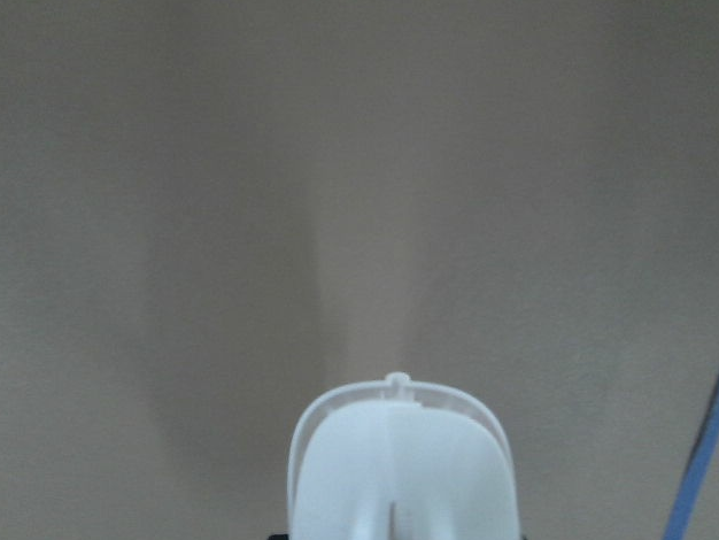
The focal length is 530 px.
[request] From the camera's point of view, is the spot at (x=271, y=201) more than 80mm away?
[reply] yes
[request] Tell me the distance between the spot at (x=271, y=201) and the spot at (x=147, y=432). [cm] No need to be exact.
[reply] Somewhere around 10cm.
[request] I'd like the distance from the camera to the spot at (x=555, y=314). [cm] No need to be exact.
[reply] About 20cm.
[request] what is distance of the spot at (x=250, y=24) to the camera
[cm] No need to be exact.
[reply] Estimated at 16cm.
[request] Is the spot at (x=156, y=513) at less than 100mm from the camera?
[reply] no
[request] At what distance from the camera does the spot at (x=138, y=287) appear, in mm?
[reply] Close to 185mm.
